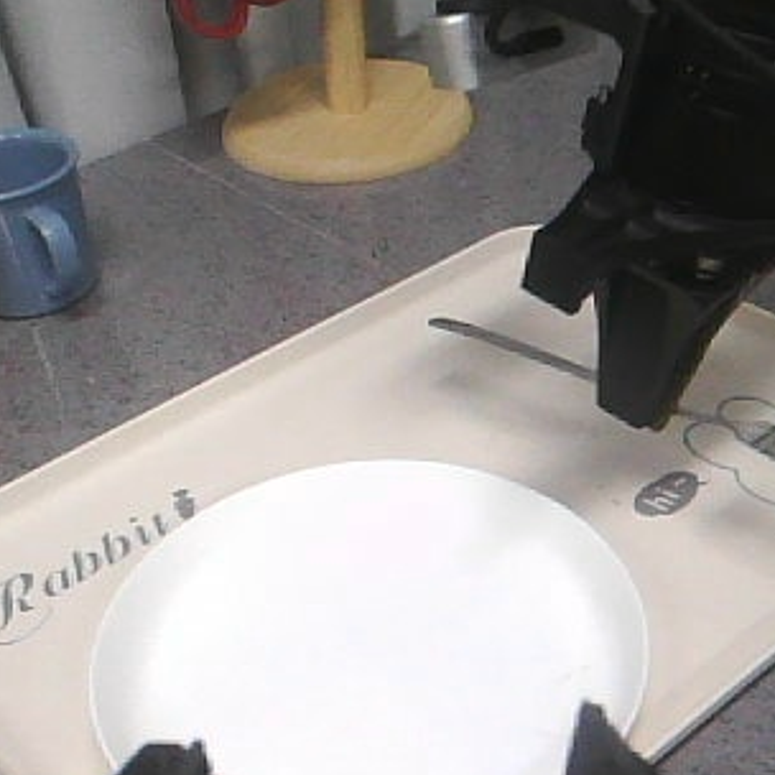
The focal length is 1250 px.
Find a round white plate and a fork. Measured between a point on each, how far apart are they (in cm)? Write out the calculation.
Round white plate: at (378, 636), depth ≈ 43.3 cm
Fork: at (771, 439), depth ≈ 45.8 cm
Offset in the image plane ≈ 15.9 cm
Depth offset = 45.8 - 43.3 = 2.5 cm
Total distance = √(offset in the image plane² + depth offset²) = √(15.9² + 2.5²) = 16.1 cm
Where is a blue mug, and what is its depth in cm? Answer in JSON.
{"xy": [6, 189], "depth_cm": 62.0}
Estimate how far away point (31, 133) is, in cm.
61.8
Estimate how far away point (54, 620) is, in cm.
45.6
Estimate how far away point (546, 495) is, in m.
0.489
